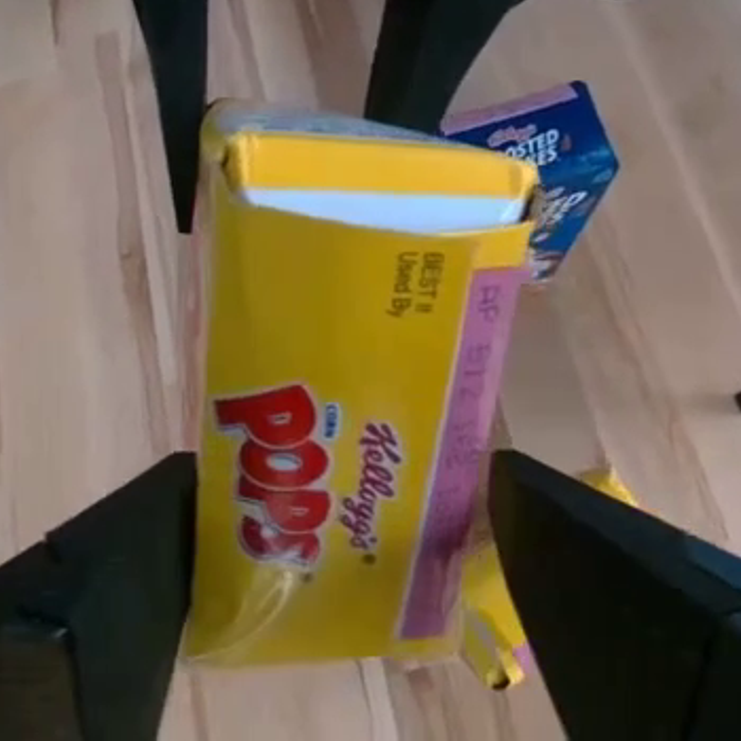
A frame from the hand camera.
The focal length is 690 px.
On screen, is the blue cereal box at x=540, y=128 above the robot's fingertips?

Yes.

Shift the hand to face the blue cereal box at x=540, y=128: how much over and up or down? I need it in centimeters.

Just 8.6 cm to the right and 4.7 cm up.

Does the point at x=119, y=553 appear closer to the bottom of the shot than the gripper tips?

Yes.

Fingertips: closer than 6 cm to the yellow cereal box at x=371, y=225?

Yes

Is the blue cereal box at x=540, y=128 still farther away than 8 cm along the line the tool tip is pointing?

Yes

